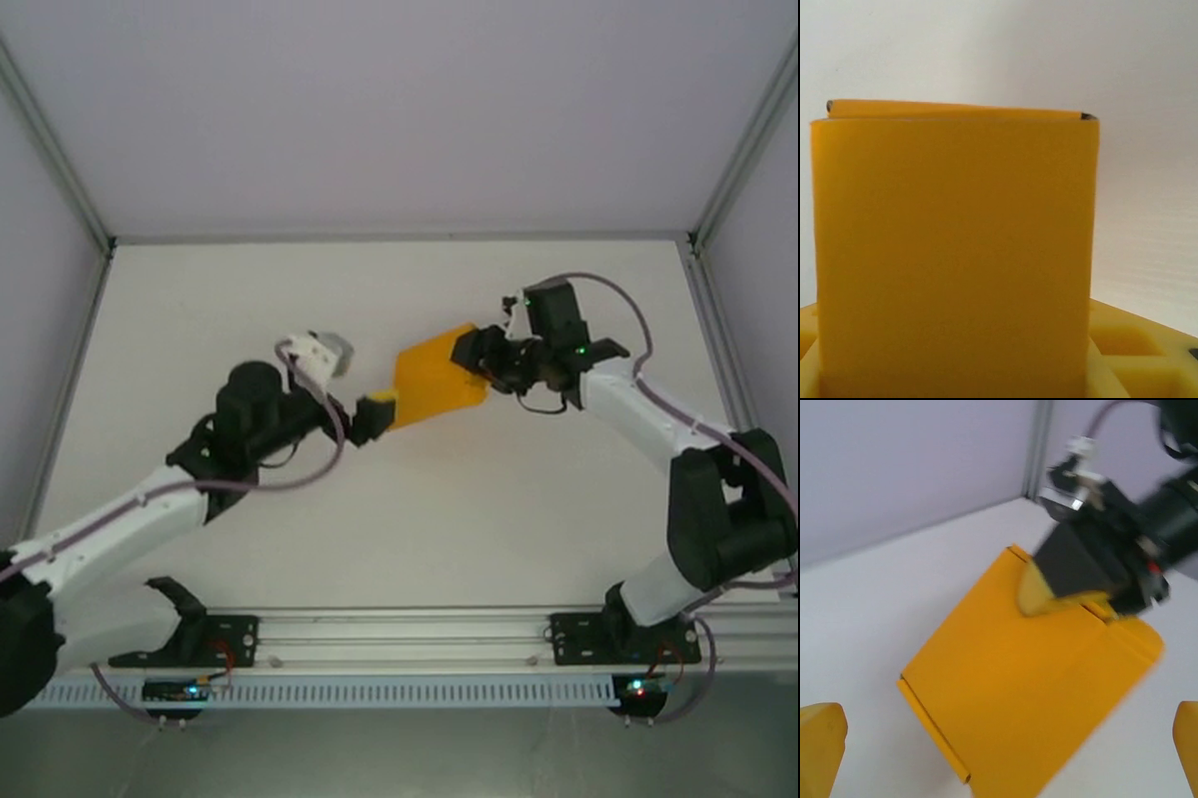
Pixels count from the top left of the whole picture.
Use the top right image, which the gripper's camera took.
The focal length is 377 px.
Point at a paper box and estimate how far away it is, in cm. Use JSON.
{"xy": [954, 244], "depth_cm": 5.6}
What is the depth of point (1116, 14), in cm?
19.5
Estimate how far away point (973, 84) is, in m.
0.271
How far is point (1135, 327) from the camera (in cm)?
7.0
